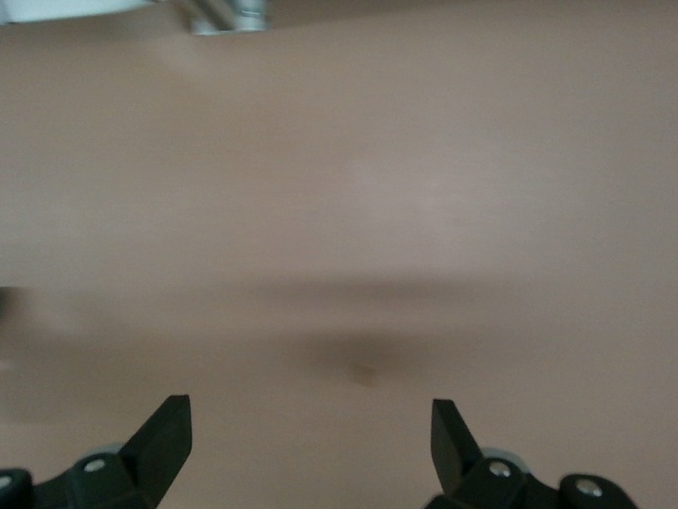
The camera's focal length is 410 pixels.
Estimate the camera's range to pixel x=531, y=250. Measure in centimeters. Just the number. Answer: 45.0
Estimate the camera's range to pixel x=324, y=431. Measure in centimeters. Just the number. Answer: 49.9
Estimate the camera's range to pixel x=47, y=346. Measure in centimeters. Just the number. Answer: 56.3
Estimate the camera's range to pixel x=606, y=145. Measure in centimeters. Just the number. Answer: 43.2
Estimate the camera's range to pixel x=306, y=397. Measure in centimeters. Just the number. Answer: 50.1
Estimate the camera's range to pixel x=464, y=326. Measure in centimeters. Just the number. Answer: 46.5
